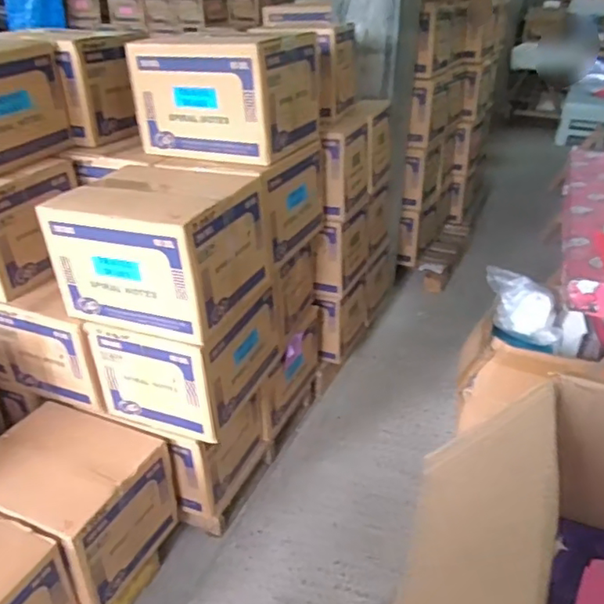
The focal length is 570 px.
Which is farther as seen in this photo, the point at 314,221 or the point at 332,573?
the point at 314,221

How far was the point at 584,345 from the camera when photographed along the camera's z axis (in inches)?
73.28

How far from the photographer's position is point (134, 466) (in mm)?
1427

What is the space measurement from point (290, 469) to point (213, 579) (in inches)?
17.61

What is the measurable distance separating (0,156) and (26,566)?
3.597ft

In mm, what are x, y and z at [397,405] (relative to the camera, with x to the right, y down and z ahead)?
(397, 430, 2381)

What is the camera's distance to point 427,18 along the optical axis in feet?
8.610

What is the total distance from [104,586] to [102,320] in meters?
0.653

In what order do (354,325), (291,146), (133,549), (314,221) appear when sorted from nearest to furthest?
(133,549) < (291,146) < (314,221) < (354,325)

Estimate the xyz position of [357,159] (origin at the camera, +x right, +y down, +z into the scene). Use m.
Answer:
(0.203, -0.525, 2.112)

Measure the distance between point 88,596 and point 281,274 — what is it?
3.232 feet

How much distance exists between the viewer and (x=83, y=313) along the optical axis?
149.5 centimetres

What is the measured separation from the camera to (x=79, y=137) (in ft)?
6.007

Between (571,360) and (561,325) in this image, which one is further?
(561,325)

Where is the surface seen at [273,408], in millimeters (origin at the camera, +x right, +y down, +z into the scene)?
(-98, 362, 1961)

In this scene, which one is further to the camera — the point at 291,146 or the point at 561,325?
the point at 561,325

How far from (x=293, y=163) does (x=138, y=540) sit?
112.6 centimetres

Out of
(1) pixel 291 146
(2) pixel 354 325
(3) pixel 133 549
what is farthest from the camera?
(2) pixel 354 325

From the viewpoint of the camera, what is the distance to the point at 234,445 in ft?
5.641

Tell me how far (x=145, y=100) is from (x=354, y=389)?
1.419 m

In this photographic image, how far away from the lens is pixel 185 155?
1700 mm

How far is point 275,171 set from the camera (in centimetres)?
159.8

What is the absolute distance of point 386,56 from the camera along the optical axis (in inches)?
97.66
